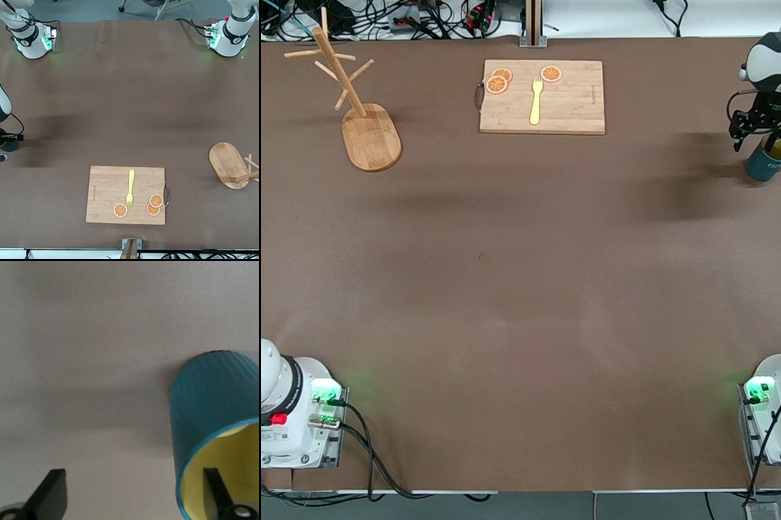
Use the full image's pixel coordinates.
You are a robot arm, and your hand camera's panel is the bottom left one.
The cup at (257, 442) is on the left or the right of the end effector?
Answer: right
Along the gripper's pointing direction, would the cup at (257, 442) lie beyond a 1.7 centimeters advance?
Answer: yep
